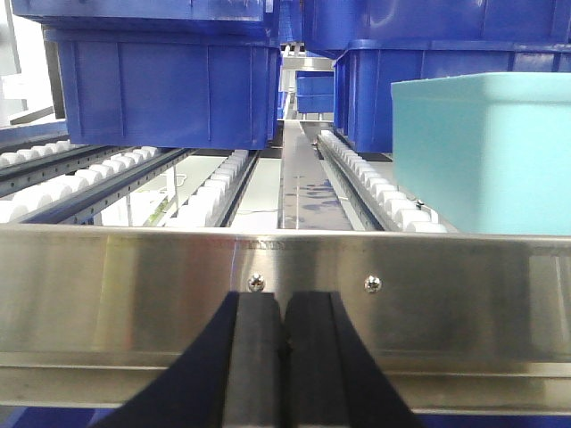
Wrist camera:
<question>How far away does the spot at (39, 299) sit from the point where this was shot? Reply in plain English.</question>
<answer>The depth is 21.6 cm.</answer>
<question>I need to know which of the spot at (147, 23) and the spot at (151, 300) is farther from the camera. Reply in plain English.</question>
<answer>The spot at (147, 23).</answer>
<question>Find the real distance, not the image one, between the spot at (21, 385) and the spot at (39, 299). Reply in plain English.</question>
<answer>~5.5 cm</answer>
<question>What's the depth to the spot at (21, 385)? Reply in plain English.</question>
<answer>Around 23.3 cm.</answer>
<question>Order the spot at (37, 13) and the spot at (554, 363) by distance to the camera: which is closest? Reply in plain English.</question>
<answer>Looks like the spot at (554, 363).</answer>
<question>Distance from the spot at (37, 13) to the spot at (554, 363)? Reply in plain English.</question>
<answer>Approximately 63.9 cm.</answer>
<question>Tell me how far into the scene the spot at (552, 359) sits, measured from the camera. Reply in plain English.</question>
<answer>Depth: 22.3 cm.</answer>
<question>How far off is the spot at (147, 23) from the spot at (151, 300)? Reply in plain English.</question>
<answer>Roughly 47.0 cm.</answer>
